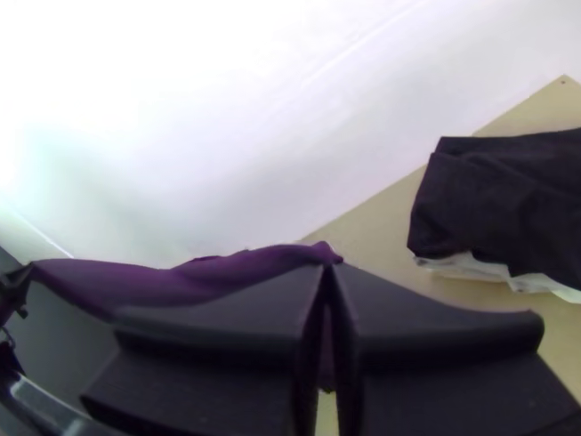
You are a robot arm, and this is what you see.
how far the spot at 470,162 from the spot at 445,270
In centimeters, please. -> 14.5 cm
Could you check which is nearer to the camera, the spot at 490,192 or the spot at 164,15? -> the spot at 490,192
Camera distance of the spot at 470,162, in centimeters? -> 30.2 cm
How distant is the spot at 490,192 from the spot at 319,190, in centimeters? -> 48.4 cm
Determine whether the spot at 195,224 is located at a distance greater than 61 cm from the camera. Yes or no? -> yes
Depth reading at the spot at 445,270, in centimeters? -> 35.8 cm
